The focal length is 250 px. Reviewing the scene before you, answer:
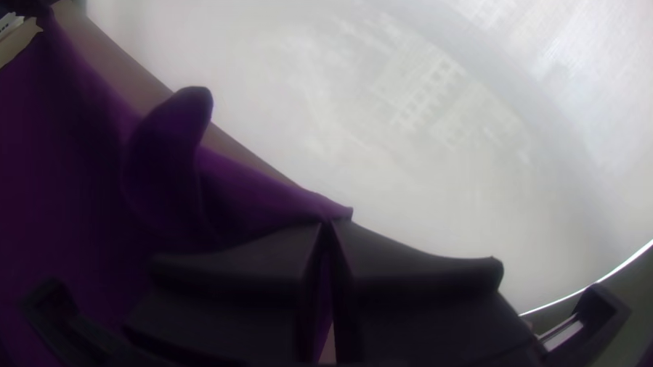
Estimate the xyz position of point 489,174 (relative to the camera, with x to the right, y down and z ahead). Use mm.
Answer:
(239, -7, 312)

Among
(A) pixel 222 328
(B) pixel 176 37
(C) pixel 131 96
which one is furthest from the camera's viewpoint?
(B) pixel 176 37

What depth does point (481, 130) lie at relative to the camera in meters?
0.294

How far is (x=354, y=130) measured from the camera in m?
0.301

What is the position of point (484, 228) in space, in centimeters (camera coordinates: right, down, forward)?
(23.2, 7.2, 31.3)

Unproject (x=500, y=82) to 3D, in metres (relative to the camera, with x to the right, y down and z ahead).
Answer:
(0.249, -0.137, 0.271)

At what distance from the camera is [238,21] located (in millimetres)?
292

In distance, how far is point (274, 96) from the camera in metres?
0.279

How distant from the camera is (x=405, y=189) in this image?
28.4 centimetres

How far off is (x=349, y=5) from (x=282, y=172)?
0.800 ft

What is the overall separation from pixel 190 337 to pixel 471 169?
1.206 feet

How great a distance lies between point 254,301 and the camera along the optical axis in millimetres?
40

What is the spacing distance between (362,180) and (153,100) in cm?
24.2

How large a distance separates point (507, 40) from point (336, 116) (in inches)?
11.26

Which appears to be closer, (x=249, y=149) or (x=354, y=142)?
(x=249, y=149)

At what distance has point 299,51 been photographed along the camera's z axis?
0.301 m

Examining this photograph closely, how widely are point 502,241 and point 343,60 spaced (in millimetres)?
365

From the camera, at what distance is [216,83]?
0.832ft

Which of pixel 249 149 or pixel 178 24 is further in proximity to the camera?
pixel 178 24

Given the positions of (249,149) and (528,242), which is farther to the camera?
(528,242)

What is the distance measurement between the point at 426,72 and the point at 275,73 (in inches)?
7.89

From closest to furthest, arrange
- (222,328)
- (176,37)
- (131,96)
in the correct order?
(222,328) < (131,96) < (176,37)

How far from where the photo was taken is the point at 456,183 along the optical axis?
1.059 ft
